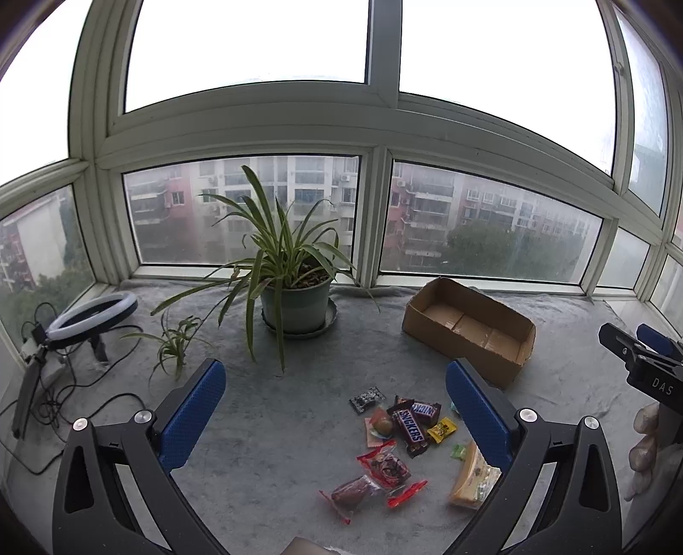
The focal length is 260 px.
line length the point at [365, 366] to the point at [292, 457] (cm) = 19.8
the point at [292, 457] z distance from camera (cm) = 28.0
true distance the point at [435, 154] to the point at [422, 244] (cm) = 23.5
